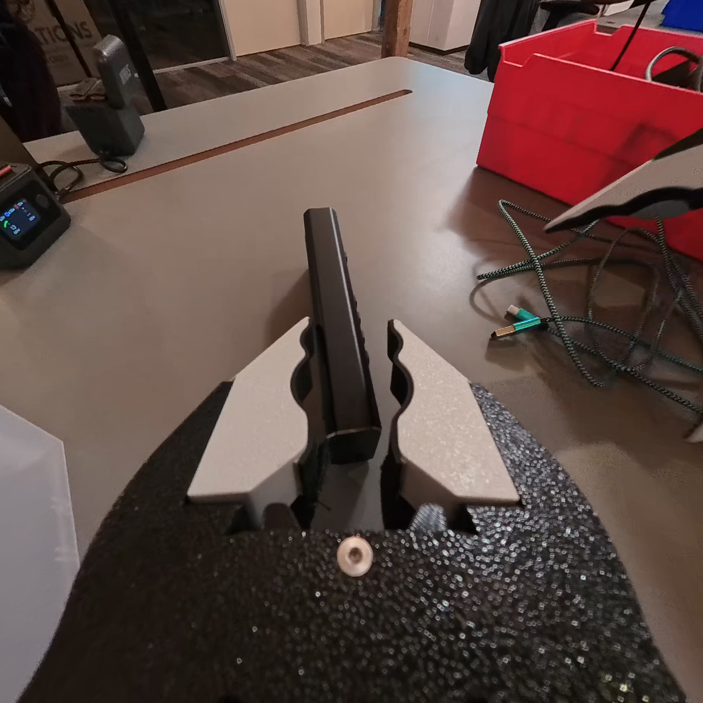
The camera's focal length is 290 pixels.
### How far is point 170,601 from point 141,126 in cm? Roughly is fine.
52 cm.

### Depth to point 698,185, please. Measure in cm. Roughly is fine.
16 cm.

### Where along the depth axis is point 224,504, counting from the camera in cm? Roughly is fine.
6 cm.

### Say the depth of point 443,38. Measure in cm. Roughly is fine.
326 cm.

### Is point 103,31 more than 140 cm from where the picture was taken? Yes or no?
Yes.

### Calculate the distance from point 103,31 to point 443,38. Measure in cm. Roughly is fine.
330 cm.

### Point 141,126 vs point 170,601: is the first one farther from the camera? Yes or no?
Yes.

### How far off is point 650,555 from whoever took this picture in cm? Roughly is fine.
14 cm.

